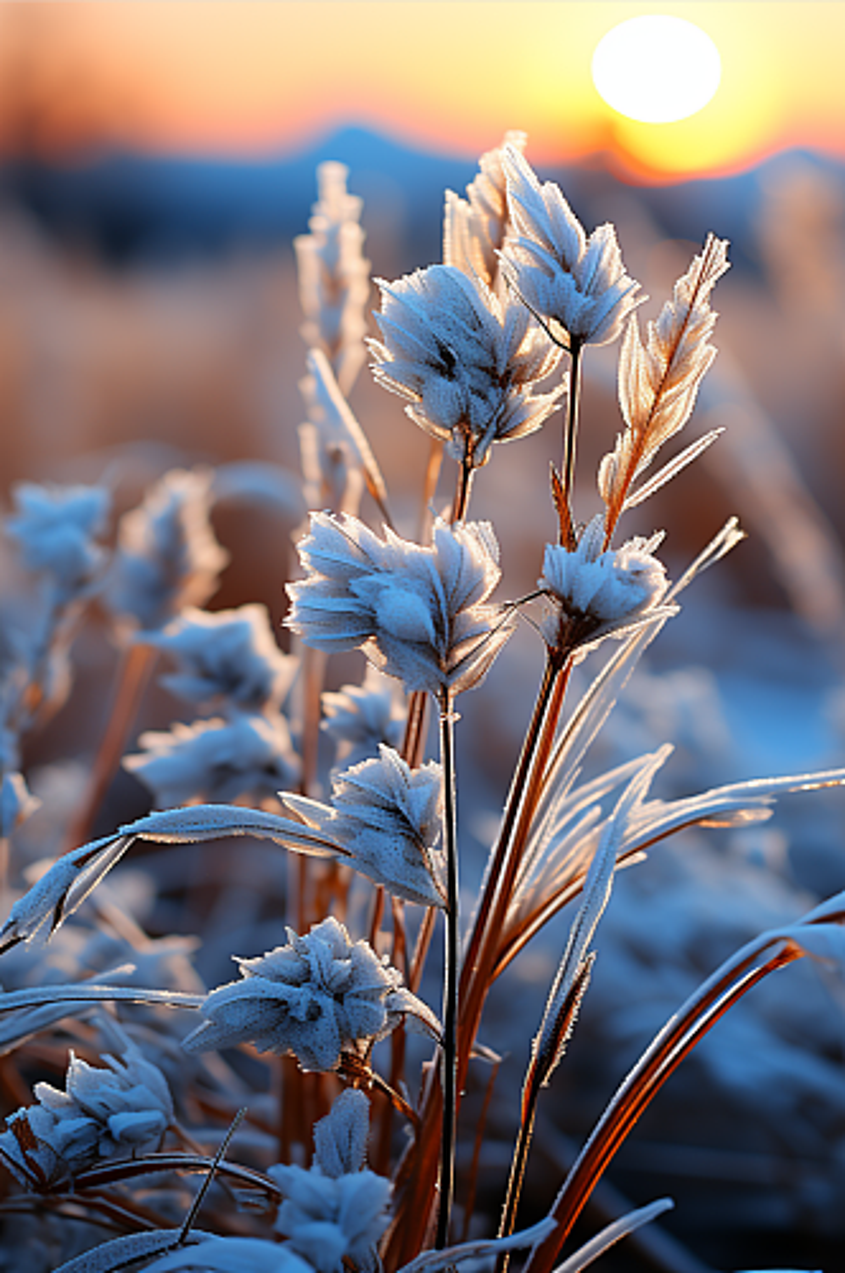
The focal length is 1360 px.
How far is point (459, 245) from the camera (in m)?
0.260
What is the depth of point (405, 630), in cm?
21.0
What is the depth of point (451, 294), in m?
0.230
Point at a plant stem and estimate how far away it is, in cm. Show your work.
Location: (451, 971)
Opposite edges: (441, 1246), (446, 691)
Apparent span = √((446 − 441)² + (1246 − 691)²) = 555 px
Physical span ≈ 9.3 cm
Distance = focal length × physical span ÷ apparent span = 1360 × 9.3 ÷ 555 = 22.8 cm
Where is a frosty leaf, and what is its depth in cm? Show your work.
Location: (586, 928)
Opposite edges: (538, 1080), (652, 757)
Apparent span = √((652 − 538)² + (1080 − 757)²) = 343 px
Physical span ≈ 5.9 cm
Distance = focal length × physical span ÷ apparent span = 1360 × 5.9 ÷ 343 = 23.4 cm
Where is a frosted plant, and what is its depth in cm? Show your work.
Location: (663, 383)
Opposite edges: (609, 535), (713, 238)
Apparent span = √((713 − 609)² + (535 − 238)²) = 315 px
Physical span ≈ 5.4 cm
Distance = focal length × physical span ÷ apparent span = 1360 × 5.4 ÷ 315 = 23.3 cm
